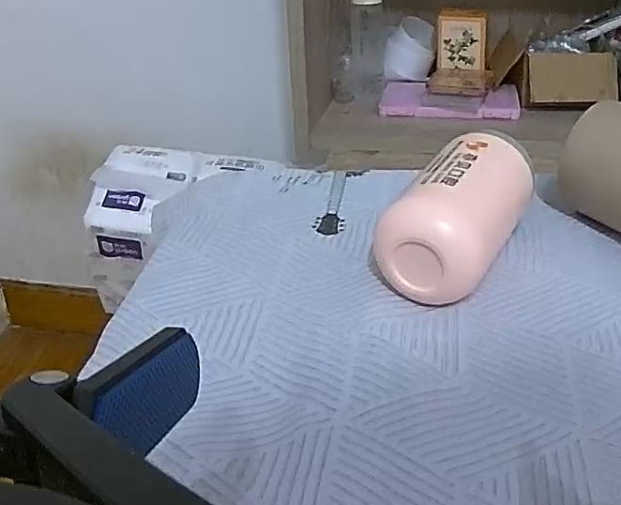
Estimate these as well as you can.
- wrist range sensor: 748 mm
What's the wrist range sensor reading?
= The wrist range sensor reads 748 mm.
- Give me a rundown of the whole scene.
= A pink bottle or tumbler lies on its side on a table covered by a pale cloth with a line pattern, with a beige rounded object at the right edge. Behind it is a wooden shelf holding a pink flat case, a small card with a plant picture and an open cardboard box. White packages with purple labels sit by the wall on the left, and a black and blue gripper finger shows at lower left.
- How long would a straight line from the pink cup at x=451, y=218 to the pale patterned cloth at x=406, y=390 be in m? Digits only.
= 0.088
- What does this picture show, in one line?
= A pink cylindrical container lying on a pale patterned tablecloth, with a cluttered wooden shelf behind it and part of a gripper at lower left.
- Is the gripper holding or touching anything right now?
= No, the gripper doesn't appear to be holding or touching anything.
